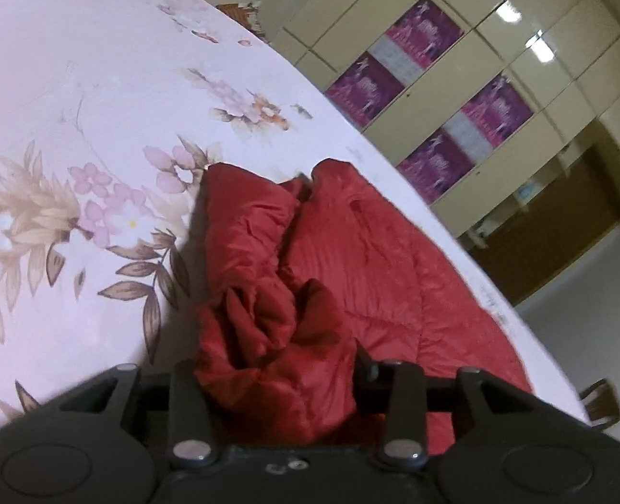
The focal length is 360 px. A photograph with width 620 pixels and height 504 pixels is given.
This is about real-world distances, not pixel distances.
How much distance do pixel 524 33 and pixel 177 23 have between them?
8.161ft

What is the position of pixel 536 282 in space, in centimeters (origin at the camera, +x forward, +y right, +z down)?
(293.9, 217.4, 27.0)

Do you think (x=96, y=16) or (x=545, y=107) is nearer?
(x=96, y=16)

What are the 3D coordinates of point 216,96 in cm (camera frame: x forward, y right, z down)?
(31.9, -9.0, -15.3)

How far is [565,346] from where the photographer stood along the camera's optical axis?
7.586ft

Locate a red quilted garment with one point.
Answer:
(355, 264)

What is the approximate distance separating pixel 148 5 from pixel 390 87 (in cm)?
218.4

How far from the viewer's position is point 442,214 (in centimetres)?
256.2

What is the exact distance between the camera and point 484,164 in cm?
232.2

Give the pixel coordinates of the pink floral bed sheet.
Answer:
[43,105]

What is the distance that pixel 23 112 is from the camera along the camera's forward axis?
0.13 meters

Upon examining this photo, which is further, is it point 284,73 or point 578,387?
point 578,387

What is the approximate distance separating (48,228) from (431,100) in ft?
8.33

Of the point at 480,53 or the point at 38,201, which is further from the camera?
the point at 480,53

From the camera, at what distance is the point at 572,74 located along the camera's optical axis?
1810mm

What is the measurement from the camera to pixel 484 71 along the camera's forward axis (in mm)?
2032

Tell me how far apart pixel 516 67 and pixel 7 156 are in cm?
271.3

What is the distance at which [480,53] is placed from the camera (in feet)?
6.50

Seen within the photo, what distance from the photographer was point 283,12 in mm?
1974
